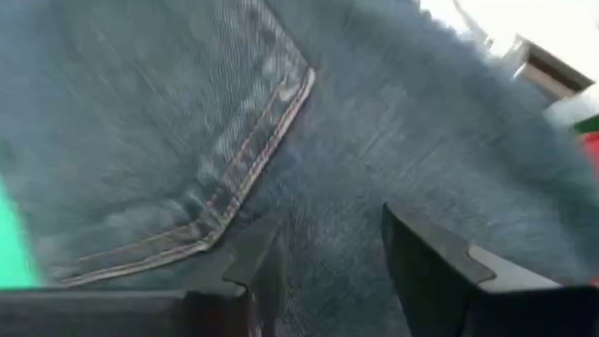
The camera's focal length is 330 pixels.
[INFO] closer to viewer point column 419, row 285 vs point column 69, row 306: point column 69, row 306
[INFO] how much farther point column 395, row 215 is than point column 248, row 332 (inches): 1.3
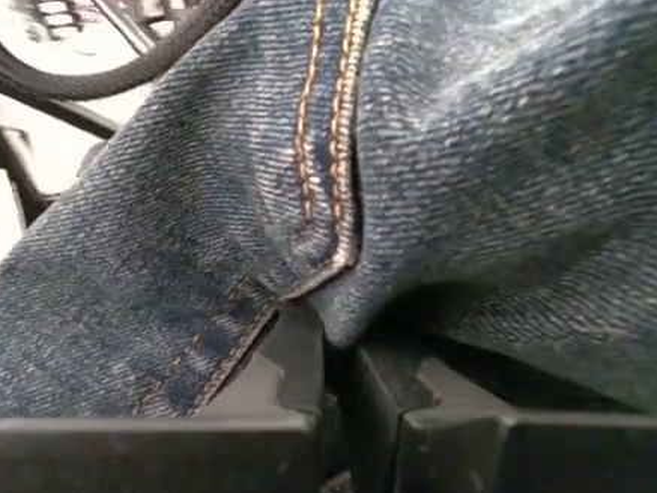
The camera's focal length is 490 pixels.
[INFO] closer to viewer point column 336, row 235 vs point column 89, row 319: point column 336, row 235
